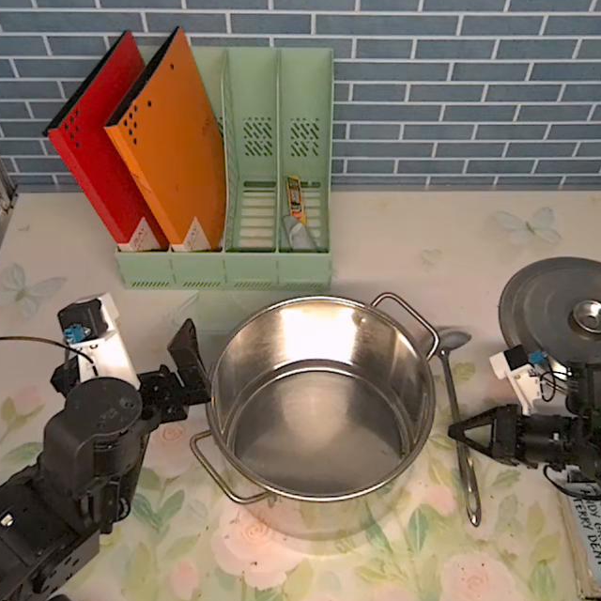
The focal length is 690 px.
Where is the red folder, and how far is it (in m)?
(80, 128), 0.906 m
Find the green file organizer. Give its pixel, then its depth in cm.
(278, 111), 112.5 cm
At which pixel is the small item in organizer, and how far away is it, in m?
(300, 234), 1.147 m
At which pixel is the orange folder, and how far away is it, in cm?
(168, 133), 90.9 cm
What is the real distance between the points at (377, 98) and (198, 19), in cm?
30.7
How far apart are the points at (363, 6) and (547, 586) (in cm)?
79.6
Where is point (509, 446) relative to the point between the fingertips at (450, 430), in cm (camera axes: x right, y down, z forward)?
4.9, -0.7, -9.6
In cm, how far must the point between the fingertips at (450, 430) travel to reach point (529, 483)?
12.1
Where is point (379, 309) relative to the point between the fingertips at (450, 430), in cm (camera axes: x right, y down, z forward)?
-9.7, -16.3, -3.9
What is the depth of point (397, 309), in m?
0.863
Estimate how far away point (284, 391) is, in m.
0.932
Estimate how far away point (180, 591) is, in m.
0.811
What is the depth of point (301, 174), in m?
1.246
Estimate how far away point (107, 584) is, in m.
0.819
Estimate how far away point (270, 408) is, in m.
0.948
